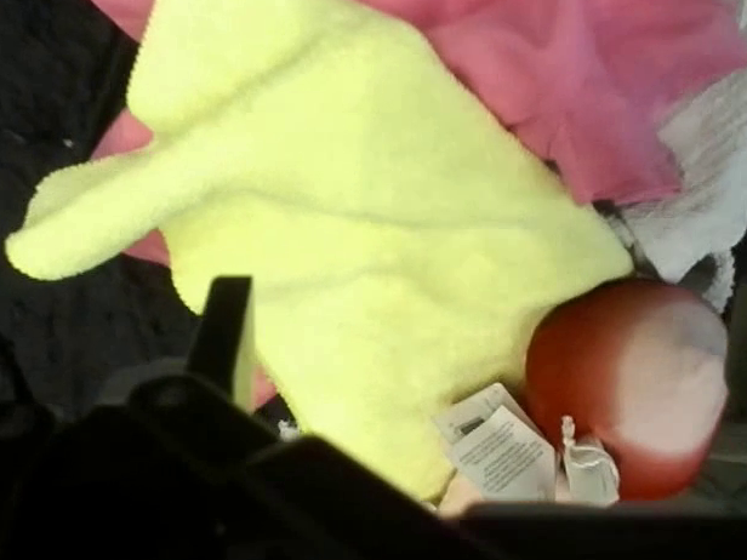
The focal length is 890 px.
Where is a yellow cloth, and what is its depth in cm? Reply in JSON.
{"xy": [331, 178], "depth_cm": 28.1}
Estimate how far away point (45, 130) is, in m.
0.444
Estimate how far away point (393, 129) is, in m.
0.269
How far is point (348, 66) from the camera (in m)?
0.263
